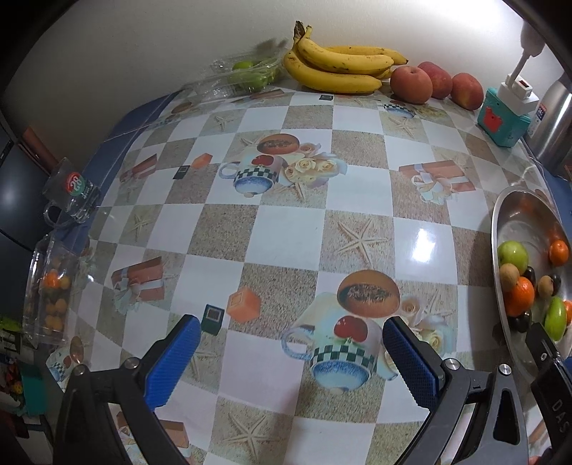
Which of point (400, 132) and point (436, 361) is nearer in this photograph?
point (436, 361)

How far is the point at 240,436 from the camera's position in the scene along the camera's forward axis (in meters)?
0.132

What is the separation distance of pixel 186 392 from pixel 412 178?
309 millimetres

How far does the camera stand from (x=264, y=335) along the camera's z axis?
16.4 centimetres

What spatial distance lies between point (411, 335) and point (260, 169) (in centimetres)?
21.6

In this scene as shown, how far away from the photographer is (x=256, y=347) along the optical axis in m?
0.161

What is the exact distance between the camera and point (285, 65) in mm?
273

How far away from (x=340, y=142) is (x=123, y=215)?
31.2cm

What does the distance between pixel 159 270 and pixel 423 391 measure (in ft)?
0.787

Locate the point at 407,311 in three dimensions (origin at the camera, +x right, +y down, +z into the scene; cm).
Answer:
(9.5, 4.8, 15.5)

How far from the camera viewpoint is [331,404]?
136 mm

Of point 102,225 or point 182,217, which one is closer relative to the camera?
point 182,217

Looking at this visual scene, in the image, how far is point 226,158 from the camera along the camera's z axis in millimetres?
250

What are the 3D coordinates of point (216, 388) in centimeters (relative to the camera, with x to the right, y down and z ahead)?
(-6.2, 11.4, 15.2)

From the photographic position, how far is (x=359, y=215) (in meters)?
0.194

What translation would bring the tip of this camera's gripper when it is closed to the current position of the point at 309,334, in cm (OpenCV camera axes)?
(1.5, 2.9, 2.9)

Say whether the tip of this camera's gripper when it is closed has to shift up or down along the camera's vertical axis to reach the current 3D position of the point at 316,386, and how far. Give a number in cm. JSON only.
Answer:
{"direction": "down", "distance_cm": 6.7}

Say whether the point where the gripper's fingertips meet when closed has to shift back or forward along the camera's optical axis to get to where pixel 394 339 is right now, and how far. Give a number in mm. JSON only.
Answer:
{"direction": "back", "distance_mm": 37}

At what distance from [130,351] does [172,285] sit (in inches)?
3.74

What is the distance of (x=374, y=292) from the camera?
0.167 metres

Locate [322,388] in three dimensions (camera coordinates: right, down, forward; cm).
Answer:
(2.5, 10.4, 14.2)

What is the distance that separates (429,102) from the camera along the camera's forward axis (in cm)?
25.8

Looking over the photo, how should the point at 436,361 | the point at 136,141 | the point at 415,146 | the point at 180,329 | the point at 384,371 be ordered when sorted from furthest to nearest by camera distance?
the point at 136,141 > the point at 415,146 > the point at 384,371 > the point at 180,329 > the point at 436,361

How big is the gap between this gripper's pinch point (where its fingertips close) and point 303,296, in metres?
0.045

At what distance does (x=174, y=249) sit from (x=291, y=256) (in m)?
0.126

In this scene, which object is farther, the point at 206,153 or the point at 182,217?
the point at 206,153

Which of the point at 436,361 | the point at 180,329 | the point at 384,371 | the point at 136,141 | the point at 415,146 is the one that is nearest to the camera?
the point at 436,361
